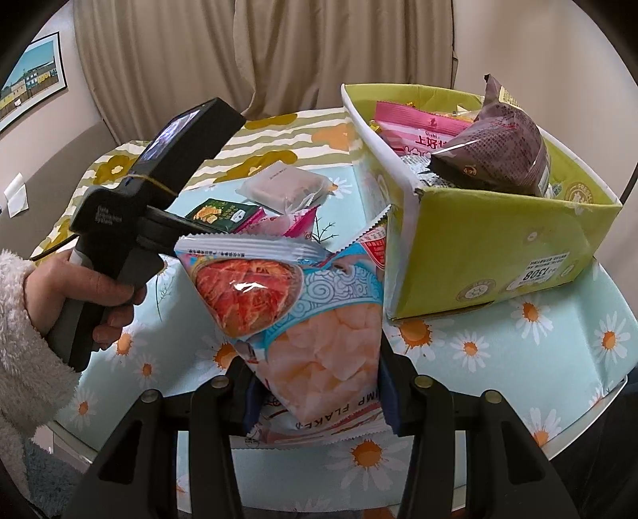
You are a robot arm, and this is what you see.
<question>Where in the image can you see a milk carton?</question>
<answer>Can't see any milk carton.</answer>
